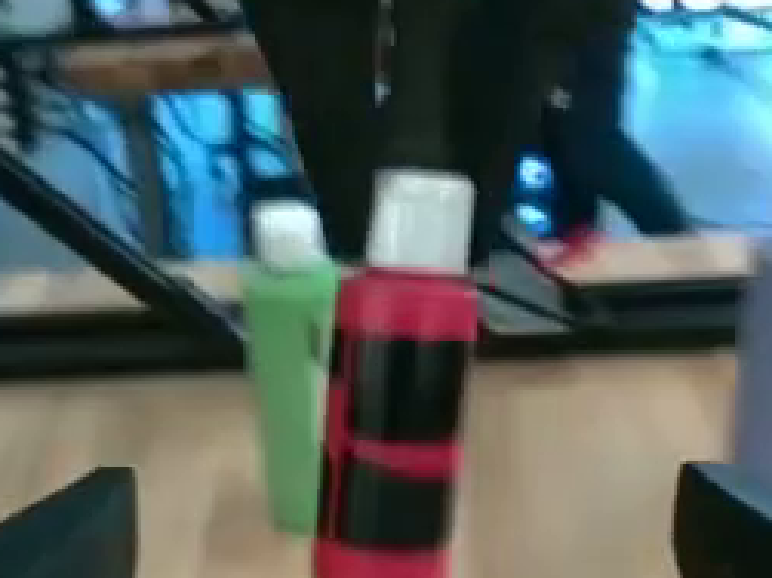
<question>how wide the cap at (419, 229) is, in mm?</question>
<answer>22 millimeters</answer>
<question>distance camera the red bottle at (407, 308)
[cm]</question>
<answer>22.1 centimeters</answer>
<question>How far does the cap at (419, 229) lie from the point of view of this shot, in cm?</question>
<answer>22.3 centimeters</answer>
